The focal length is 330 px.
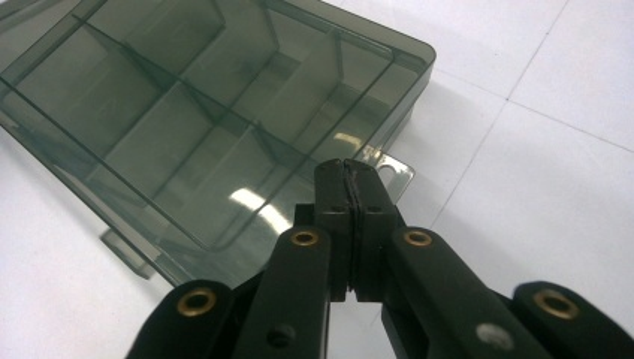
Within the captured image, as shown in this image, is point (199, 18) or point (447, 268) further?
point (199, 18)

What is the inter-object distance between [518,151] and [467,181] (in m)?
0.03

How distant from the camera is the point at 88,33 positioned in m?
0.20

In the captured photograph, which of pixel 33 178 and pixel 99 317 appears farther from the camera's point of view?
pixel 33 178

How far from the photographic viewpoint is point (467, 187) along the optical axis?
0.528 feet

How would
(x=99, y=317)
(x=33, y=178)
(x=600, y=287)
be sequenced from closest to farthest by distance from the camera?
(x=600, y=287) → (x=99, y=317) → (x=33, y=178)

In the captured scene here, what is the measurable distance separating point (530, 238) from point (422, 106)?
84 millimetres

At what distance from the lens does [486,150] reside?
0.17 metres

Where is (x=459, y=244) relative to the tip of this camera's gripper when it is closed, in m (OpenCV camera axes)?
(0.058, 0.024, 0.040)

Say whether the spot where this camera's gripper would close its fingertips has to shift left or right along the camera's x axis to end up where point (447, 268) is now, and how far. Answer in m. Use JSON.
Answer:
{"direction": "right", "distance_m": 0.017}

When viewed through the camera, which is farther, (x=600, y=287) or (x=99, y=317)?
(x=99, y=317)

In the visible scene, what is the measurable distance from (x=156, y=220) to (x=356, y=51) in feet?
0.46

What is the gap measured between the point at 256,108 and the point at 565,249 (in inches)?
6.80

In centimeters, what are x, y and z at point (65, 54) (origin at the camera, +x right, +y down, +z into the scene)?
(-15.1, -7.5, 19.4)

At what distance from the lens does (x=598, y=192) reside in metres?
0.15

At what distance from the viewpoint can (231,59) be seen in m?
0.18

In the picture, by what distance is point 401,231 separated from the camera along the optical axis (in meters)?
0.07

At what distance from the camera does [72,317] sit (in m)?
0.17

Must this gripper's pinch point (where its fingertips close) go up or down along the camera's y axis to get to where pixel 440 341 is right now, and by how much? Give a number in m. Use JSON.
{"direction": "down", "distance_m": 0.019}

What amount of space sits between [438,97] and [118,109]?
189 mm

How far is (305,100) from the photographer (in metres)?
0.17

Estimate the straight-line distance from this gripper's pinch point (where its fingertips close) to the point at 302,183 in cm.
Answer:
6.2

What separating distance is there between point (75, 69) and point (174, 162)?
9.1 centimetres

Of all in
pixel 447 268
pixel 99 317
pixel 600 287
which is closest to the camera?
pixel 447 268

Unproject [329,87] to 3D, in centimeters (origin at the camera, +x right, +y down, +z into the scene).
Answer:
(0.7, -5.2, 18.3)

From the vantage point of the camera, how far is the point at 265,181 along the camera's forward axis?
0.17 metres

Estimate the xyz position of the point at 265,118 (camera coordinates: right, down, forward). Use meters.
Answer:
(-0.023, -0.027, 0.147)
